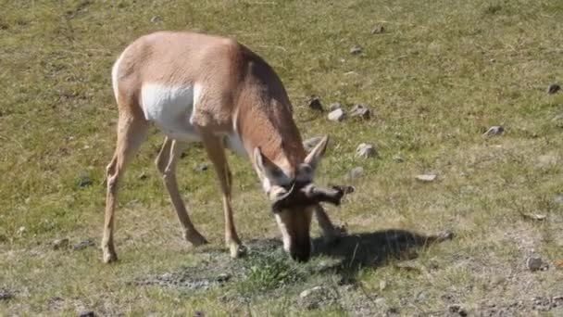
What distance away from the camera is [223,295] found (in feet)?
27.9

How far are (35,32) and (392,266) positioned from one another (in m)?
13.1

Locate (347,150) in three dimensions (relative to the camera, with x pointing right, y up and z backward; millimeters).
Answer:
(834, 99, -13789)

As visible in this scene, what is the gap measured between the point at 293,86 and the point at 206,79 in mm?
6421

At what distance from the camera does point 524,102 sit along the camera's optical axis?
14.4 meters

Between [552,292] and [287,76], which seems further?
[287,76]

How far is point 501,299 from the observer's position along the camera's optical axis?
7629mm

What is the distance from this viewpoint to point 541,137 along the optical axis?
41.9ft

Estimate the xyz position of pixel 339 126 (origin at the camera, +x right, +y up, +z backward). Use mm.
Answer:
(782, 432, -14797)

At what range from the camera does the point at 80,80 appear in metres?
17.7

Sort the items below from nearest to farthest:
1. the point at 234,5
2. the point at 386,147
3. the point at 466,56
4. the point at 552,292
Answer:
the point at 552,292, the point at 386,147, the point at 466,56, the point at 234,5

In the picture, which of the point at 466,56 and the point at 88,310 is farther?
the point at 466,56

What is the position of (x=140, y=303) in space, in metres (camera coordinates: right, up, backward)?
(-1.11, -1.14, -8.58)

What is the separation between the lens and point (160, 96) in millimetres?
10766

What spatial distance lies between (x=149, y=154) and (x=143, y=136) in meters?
3.57

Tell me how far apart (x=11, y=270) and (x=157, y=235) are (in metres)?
1.68

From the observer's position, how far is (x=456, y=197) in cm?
1068

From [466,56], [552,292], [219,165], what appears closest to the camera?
[552,292]

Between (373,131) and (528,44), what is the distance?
4102mm

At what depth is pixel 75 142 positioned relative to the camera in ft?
50.8

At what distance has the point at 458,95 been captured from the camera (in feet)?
49.8

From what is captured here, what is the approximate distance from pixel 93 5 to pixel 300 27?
191 inches

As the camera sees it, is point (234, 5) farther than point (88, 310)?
Yes
